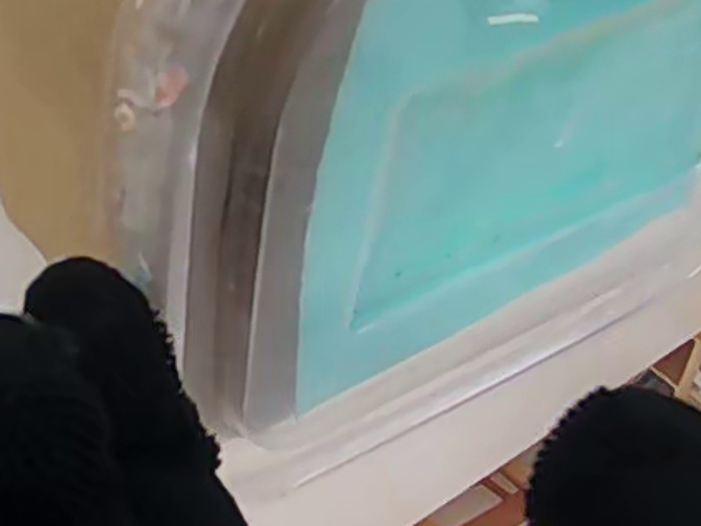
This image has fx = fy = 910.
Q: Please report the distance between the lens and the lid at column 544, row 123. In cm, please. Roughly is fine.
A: 16 cm
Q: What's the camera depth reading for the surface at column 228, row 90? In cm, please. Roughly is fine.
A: 13 cm
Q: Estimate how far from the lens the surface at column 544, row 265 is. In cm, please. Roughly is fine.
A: 18 cm
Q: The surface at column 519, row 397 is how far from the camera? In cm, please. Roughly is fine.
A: 47 cm
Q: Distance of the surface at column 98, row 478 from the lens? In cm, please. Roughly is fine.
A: 9 cm
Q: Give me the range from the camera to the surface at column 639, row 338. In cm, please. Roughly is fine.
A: 55 cm
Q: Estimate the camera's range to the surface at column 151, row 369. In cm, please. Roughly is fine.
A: 11 cm
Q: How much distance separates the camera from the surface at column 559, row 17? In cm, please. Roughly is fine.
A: 14 cm
